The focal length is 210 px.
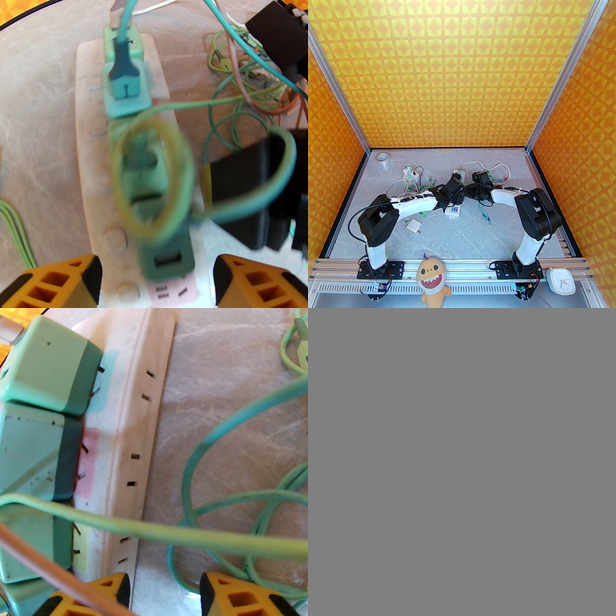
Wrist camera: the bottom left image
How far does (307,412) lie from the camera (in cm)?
7.3

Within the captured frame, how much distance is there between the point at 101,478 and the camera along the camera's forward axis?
94mm

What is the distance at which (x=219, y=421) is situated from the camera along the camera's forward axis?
96mm

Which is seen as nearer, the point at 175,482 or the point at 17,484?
the point at 17,484

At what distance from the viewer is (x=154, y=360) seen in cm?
10.1

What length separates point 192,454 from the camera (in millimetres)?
100

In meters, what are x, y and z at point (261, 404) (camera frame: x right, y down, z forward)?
(0.050, -0.027, 0.084)

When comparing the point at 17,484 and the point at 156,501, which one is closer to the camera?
the point at 17,484

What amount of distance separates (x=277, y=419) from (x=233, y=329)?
0.060m

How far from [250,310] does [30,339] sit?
12.2cm

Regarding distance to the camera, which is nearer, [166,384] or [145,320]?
[145,320]

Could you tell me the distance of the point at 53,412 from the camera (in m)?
0.092

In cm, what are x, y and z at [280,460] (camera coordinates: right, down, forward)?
(5.7, -0.1, 8.0)

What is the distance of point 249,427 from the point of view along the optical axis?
3.46 inches

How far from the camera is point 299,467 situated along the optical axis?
0.238 feet

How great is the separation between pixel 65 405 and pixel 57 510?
5.1 cm

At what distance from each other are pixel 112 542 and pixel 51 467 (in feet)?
0.155

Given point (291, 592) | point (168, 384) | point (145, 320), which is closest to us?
point (291, 592)

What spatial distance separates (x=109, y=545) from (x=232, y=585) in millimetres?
61

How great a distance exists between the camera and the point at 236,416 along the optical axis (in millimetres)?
89

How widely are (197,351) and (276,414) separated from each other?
5.7 centimetres

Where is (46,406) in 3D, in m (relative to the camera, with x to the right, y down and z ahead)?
(-0.051, -0.027, 0.086)

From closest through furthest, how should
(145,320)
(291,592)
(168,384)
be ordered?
(291,592) < (145,320) < (168,384)
